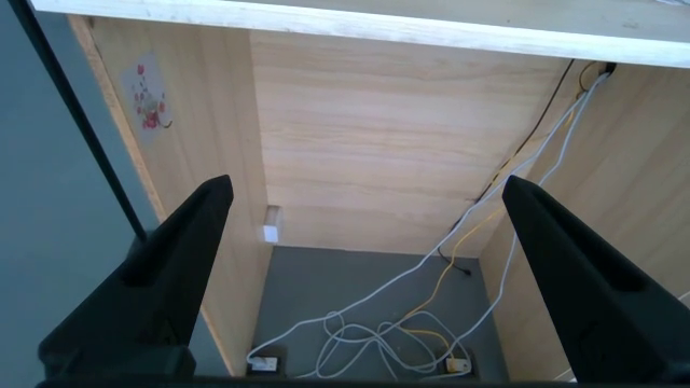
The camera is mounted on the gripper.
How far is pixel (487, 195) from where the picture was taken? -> 1.055 m
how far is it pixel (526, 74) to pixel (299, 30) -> 0.715 m
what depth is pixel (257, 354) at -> 1.029 m
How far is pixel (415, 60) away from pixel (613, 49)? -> 0.564 m
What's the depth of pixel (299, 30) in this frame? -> 0.261 m
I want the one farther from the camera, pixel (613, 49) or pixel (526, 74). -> Pixel (526, 74)
